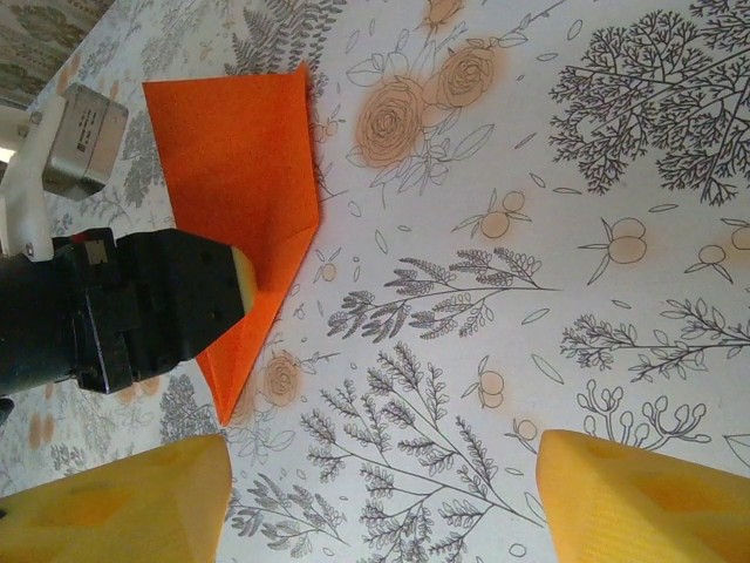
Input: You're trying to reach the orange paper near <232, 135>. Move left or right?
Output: left
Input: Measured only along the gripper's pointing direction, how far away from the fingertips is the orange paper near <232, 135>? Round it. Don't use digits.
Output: nineteen centimetres
